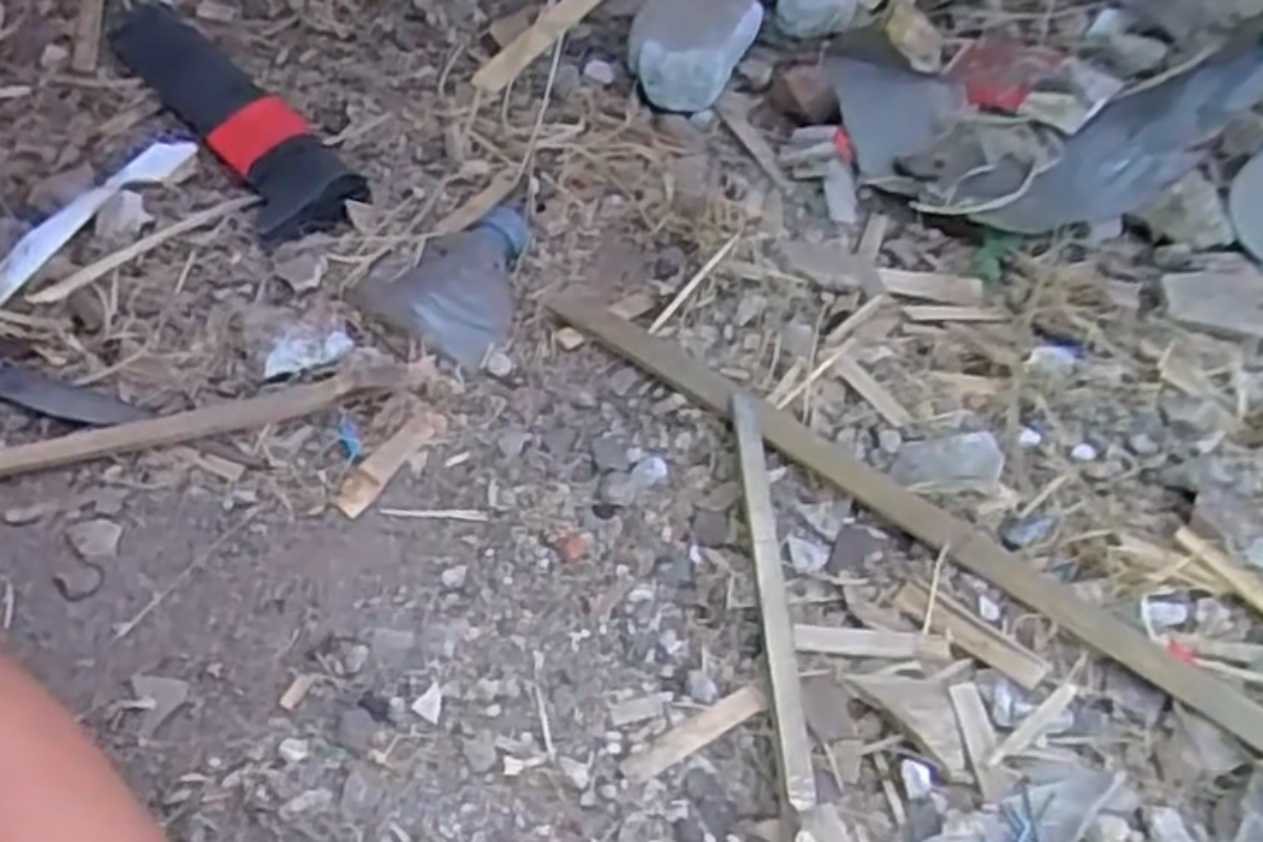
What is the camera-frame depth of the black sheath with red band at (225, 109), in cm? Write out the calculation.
Edge pixels: (122, 14), (334, 227)
Actual span across the line of sight ≈ 21.2 cm
Apparent span = √((334 − 122)² + (227 − 14)²) = 301 px
Focal length ≈ 1120 px
Distance from the camera = focal length × actual span / apparent span = 1120 × 21.2 / 301 = 78.9 cm
